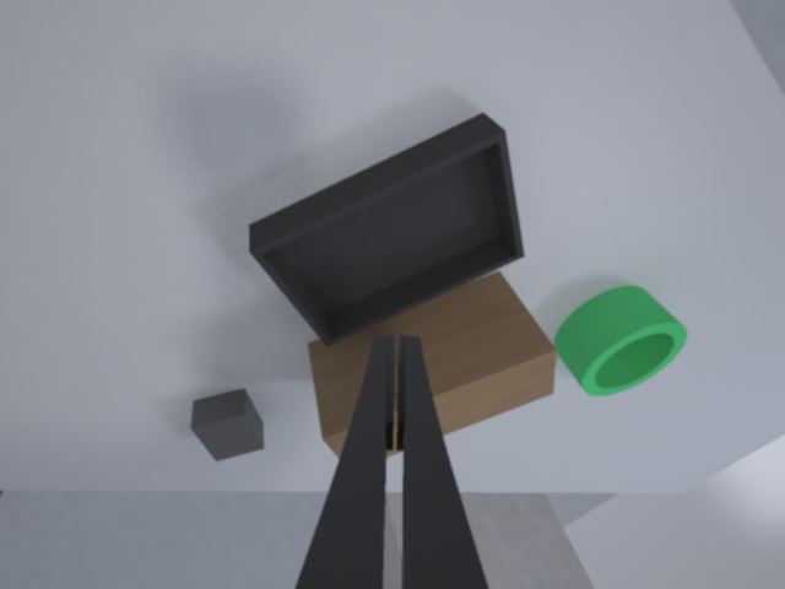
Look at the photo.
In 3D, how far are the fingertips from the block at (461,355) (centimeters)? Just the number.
16

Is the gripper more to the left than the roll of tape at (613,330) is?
yes

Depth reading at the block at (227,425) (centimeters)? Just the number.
32

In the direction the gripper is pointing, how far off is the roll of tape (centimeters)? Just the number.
15

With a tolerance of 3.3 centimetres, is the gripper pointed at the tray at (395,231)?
no

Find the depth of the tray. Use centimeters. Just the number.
26

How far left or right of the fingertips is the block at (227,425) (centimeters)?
13 to the left

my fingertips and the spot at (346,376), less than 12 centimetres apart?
no

